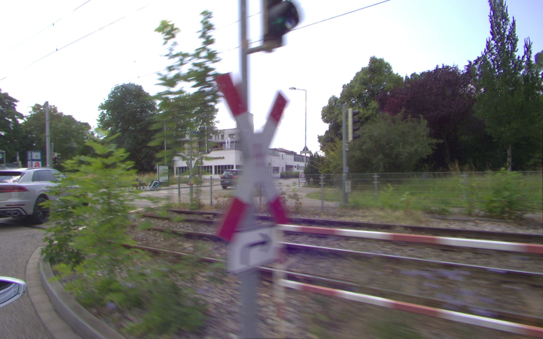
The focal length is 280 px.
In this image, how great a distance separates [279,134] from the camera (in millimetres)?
2317

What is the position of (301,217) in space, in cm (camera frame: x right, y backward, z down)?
(99, -935, 139)

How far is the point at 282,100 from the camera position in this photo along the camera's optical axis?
2.39 metres

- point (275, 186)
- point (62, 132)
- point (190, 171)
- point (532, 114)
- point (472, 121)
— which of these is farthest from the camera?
point (62, 132)

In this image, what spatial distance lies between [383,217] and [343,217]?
4.03 ft

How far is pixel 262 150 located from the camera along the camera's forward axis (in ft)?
7.09

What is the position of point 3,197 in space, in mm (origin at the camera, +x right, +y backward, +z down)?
(-7124, -7370, 589)

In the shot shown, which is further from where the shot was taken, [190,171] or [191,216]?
[191,216]

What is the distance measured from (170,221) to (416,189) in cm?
1049

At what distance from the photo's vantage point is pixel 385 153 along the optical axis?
48.0 ft

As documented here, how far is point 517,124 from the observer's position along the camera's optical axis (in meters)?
14.2

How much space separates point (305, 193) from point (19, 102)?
7266 centimetres

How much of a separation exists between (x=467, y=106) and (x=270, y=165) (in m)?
20.8

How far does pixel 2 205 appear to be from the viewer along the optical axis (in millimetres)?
7302

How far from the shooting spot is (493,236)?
6260 millimetres

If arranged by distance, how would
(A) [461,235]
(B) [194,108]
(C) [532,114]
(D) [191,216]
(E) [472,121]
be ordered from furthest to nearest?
1. (E) [472,121]
2. (C) [532,114]
3. (D) [191,216]
4. (A) [461,235]
5. (B) [194,108]

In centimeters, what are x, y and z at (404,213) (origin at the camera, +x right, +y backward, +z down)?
(403, -844, 114)

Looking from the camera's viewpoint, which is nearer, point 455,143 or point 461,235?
point 461,235

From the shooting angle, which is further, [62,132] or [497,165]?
[62,132]

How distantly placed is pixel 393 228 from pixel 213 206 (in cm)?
753

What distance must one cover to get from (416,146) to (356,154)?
286 centimetres

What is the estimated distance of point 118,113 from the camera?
50.6m

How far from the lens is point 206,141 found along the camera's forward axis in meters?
3.00
